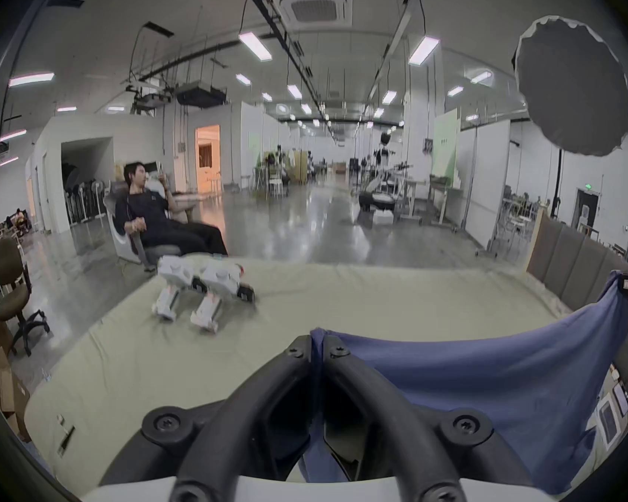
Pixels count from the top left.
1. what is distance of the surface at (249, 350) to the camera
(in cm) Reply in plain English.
The estimated depth of the surface at (249, 350) from the camera is 50.2cm.
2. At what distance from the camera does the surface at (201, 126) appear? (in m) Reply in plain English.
From the viewpoint of this photo, the surface at (201, 126) is 5.467m away.
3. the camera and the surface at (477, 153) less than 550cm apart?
Yes.
